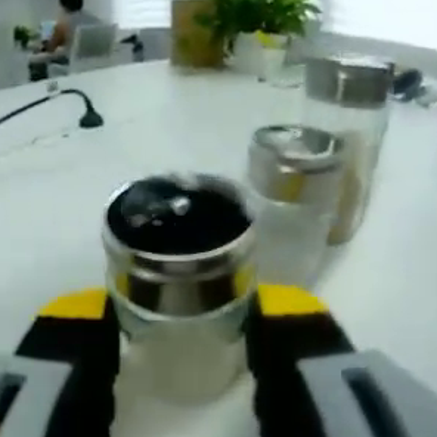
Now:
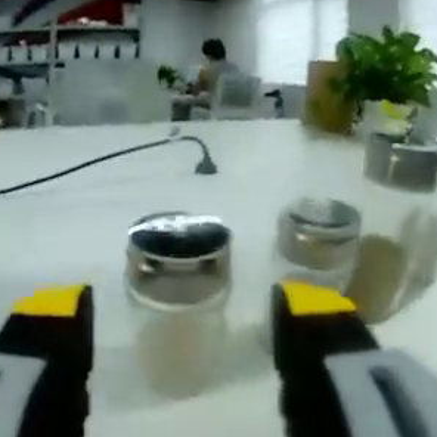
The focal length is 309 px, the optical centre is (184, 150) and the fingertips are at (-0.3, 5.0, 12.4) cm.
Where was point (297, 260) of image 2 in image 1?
[277, 197]
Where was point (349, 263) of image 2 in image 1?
[339, 189]
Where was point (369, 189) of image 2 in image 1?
[316, 110]
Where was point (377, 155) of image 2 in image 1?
[320, 75]
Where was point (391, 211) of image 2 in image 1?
[347, 130]
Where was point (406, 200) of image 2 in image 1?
[361, 116]
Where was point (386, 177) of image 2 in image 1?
[335, 96]
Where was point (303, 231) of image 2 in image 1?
[287, 161]
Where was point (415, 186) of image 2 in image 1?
[367, 102]
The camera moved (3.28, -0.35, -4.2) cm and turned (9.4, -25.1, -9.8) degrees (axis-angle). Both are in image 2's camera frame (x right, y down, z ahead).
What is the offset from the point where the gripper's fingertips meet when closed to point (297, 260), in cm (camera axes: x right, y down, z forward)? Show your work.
Match in image 1: (277, 197)
Lens distortion: noticeable, but triangulation still works here
Without the rotation = (277, 197) rotated by (-9.4, 25.1, 9.8) degrees = (452, 308)
Parallax in x = 452 - 297 = 155 px
Pixels from centre = 452 - 184 = 268 px
Depth = (focal length * move right - pixels from centre * move ahead) / parallax = (309 * 3.28 - 268 * (-4.2)) / 155 = (1013.52 - (-1125.6)) / 155 = 2139.12 / 155 = 13.8 cm
Right of the camera ~ 5.6 cm
Down from the camera ~ 5.4 cm
Offset = (right, down, depth) - fingertips = (5.6, 5.4, 13.8) - (-0.3, 5.0, 12.4) = (5.9, 0.4, 1.4) cm
If I closed now, would that point be between the fingertips? no
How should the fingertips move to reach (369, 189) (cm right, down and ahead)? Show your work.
Match in image 1: (316, 110)
Lens distortion: too large to triangulate
Estimated depth ~ 16.4 cm
Right of the camera ~ 11.4 cm
Down from the camera ~ 2.4 cm
Offset = (right, down, depth) - fingertips = (11.4, 2.4, 16.4) - (-0.3, 5.0, 12.4) = (11.7, -2.6, 4.0) cm
If I closed now, would that point be between the fingertips? no
